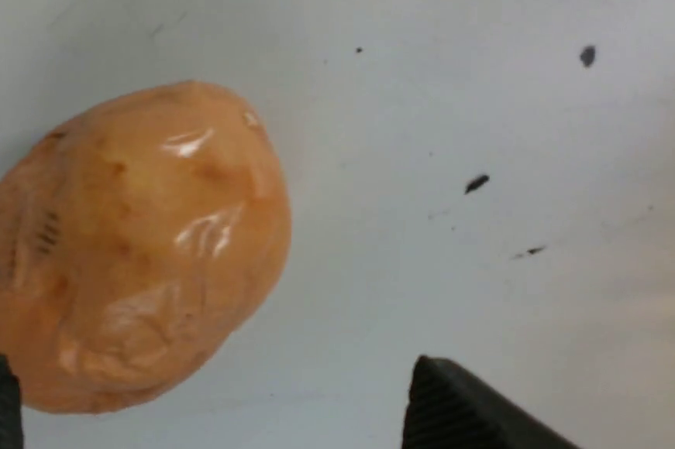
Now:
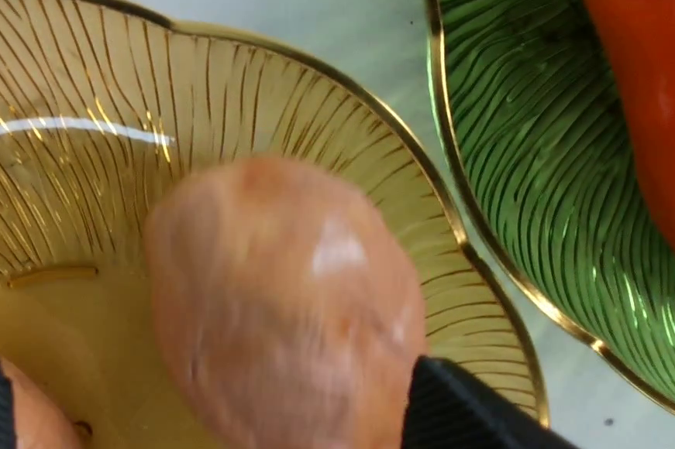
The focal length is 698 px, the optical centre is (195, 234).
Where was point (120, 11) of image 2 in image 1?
out of view
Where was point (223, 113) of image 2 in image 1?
out of view
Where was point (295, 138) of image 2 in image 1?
out of view
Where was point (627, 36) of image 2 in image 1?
out of view
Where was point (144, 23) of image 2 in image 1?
out of view
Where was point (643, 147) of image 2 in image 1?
out of view
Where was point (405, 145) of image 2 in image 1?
out of view
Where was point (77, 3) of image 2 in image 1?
out of view
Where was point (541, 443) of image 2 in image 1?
on the gripper
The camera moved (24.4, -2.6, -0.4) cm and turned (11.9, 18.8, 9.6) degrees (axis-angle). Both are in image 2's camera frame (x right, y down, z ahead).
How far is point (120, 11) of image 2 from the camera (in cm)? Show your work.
Match in image 1: out of view, so can't triangulate
Estimated depth: about 16.9 cm
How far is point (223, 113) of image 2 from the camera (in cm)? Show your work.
Match in image 1: out of view, so can't triangulate
Estimated depth: about 18.5 cm
